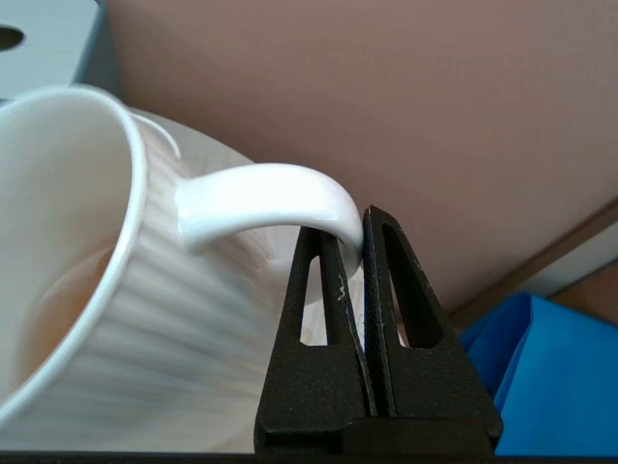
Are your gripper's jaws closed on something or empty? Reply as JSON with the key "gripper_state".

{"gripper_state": "closed on something"}

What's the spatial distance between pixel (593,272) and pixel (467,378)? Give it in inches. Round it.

approximately 20 inches

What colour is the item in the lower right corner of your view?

Bright blue

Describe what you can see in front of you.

A cup with a curved handle fills the left side of the view, and my two black jaws are at its handle. Behind it is a plain pinkish-beige surface, with part of a pale box-like object at the top left. A smooth, folded-looking item sits at the lower right.

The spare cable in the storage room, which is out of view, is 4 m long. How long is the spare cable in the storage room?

The spare cable in the storage room is 4 m long.

